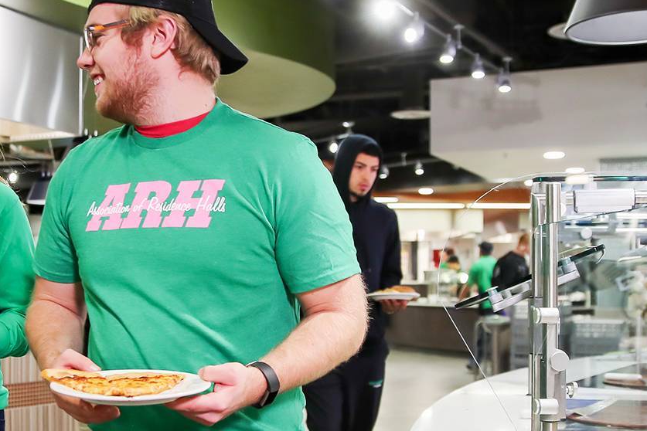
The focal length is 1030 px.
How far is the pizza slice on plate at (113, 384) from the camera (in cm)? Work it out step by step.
Edges: (41, 373), (183, 380)
True size ~ 18.6 cm
Size in pixels = sqrt((183 - 41)**2 + (380 - 373)**2) = 142 px
Distance = focal length * true size / size in pixels = 1030 * 18.6 / 142 = 134.9 cm
